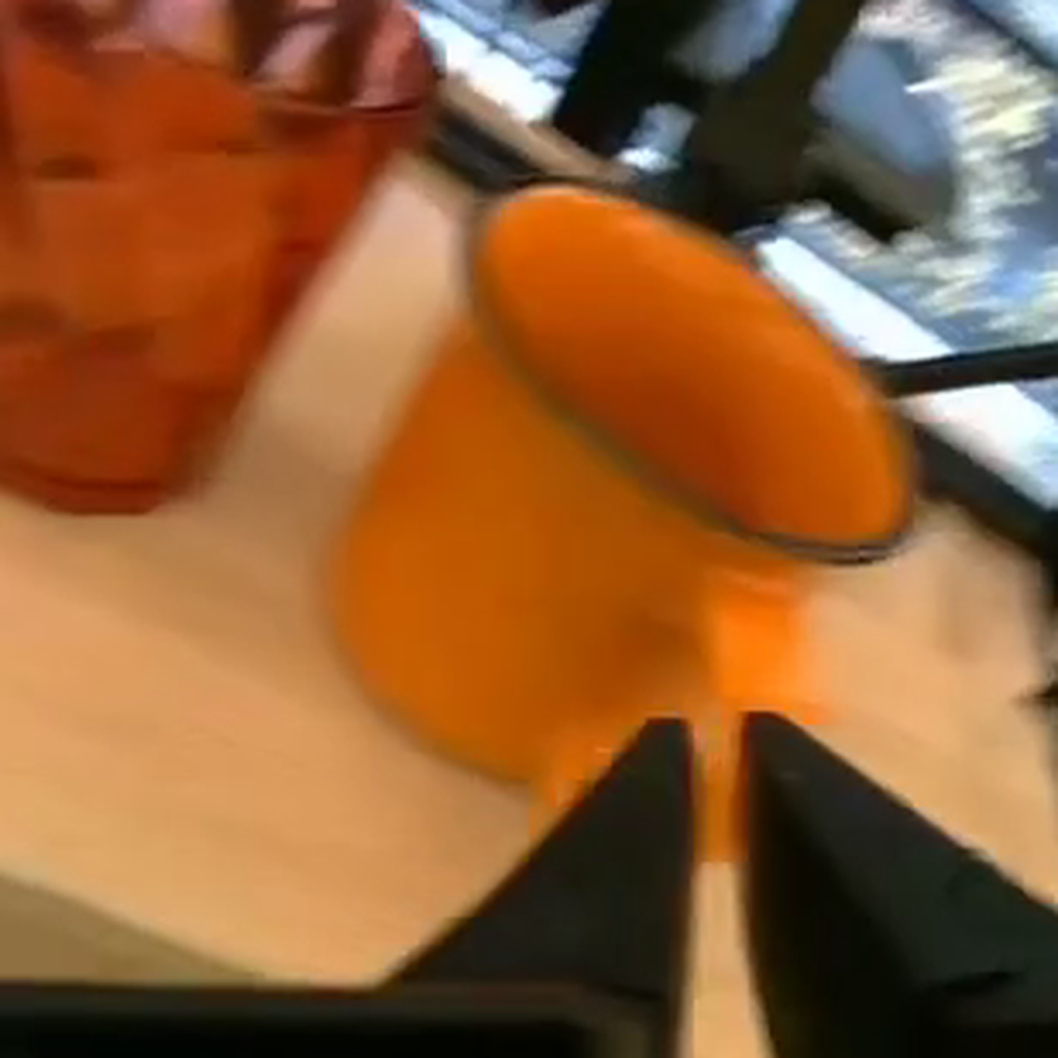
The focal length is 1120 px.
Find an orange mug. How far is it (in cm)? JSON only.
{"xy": [520, 506], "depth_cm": 20.4}
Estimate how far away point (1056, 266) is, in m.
3.140
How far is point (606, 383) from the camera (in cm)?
26.9
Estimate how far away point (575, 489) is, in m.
0.196
